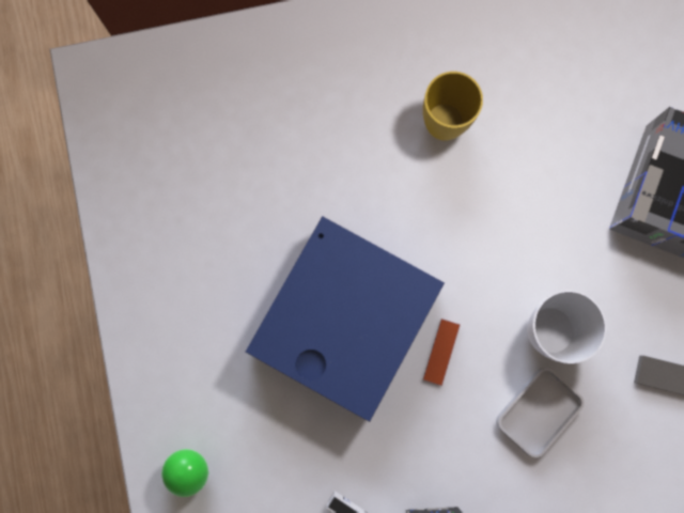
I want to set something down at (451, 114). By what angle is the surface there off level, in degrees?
1

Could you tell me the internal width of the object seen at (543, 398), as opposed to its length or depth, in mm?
48

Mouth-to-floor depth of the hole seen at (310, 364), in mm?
7

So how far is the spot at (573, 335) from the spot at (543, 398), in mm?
67

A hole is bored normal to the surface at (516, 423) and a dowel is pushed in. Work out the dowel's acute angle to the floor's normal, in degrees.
0

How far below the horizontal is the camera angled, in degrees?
82

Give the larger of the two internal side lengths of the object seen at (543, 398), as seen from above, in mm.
70

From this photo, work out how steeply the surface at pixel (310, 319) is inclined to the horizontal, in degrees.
0

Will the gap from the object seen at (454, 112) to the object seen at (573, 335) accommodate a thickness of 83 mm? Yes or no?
yes

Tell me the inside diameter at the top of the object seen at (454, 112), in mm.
50

